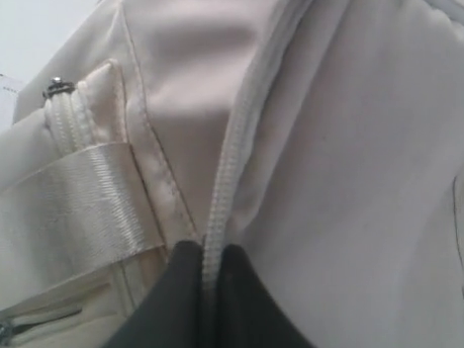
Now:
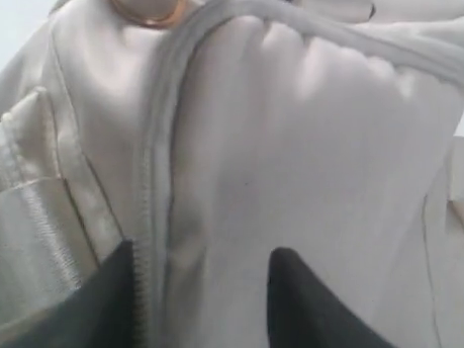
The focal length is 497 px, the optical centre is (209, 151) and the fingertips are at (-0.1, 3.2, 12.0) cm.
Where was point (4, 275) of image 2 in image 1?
[72, 231]
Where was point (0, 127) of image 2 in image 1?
[76, 94]
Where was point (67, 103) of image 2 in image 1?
[135, 74]
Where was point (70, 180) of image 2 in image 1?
[135, 146]
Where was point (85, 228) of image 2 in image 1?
[147, 191]
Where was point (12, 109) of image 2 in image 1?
[86, 78]
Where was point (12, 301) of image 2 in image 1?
[79, 256]
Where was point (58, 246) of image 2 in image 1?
[124, 205]
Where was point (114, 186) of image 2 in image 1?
[176, 152]
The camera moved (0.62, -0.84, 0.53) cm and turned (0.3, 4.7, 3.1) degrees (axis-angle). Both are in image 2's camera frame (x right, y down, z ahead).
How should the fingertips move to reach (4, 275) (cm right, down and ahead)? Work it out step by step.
In image 1: (72, 231)
Lens distortion: small
Corrected for the turn = (72, 231) rotated by (-0.3, -4.7, -3.1) degrees = (32, 244)
Shift in y = 244 - 275 = -31 px
Pixels from centre = 244 - 151 = 93 px
Depth = (focal length * move down - pixels from centre * move ahead) / shift = (497 * (-0.84) - 93 * 0.53) / (-31) = (-417.48 - 49.29) / (-31) = -466.77 / (-31) = 15.1 cm
Right of the camera = (x - centre x) * depth / focal length = (4 - 209) * 15.1 / 497 = -6.2 cm
Down from the camera = (y - centre y) * depth / focal length = (275 - 151) * 15.1 / 497 = 3.8 cm
Offset = (right, down, depth) - fingertips = (-6.2, 3.8, 15.1) - (-0.1, 3.2, 12.0) = (-6.1, 0.6, 3.1) cm
If I closed now, would that point be between the fingertips? no
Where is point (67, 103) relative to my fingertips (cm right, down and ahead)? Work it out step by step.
In image 1: (135, 74)
Lens distortion: small
Corrected for the turn = (135, 74) rotated by (-0.3, -4.7, -3.1) degrees = (89, 81)
Shift in x = 89 - 67 = 22 px
Pixels from centre = 89 - 209 = -120 px
Depth = (focal length * move right - pixels from centre * move ahead) / shift = (497 * 0.62 - (-120) * 0.53) / 22 = (308.14 - (-63.6)) / 22 = 371.74 / 22 = 16.9 cm
Right of the camera = (x - centre x) * depth / focal length = (67 - 209) * 16.9 / 497 = -4.8 cm
Down from the camera = (y - centre y) * depth / focal length = (103 - 151) * 16.9 / 497 = -1.6 cm
Offset = (right, down, depth) - fingertips = (-4.8, -1.6, 16.9) - (-0.1, 3.2, 12.0) = (-4.7, -4.8, 4.9) cm
If I closed now, would that point be between the fingertips? no
